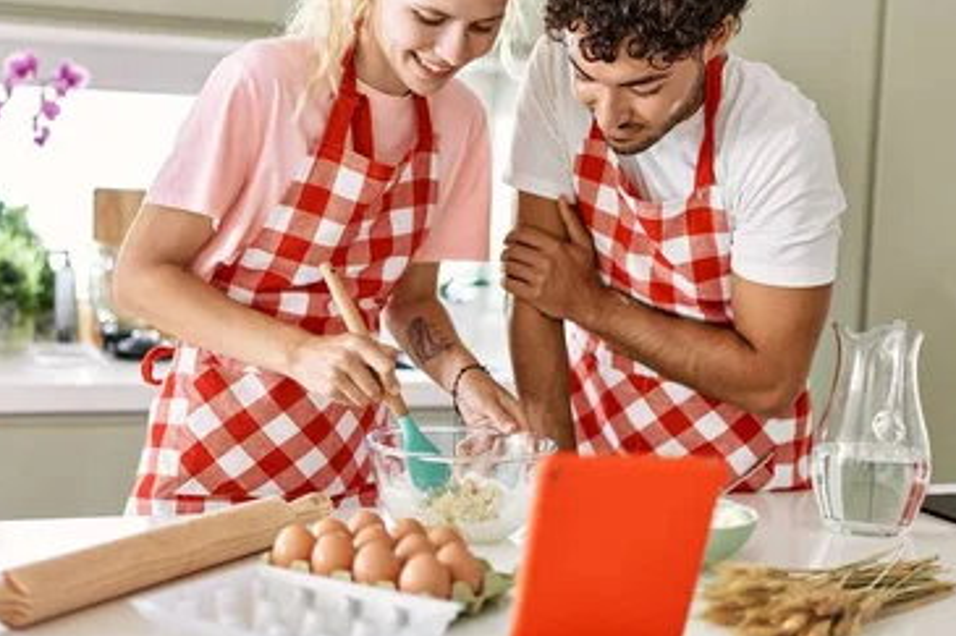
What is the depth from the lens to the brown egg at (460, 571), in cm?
100.6
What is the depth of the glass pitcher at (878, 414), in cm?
128.7
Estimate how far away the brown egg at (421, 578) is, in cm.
96.3
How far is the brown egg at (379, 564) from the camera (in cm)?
96.3
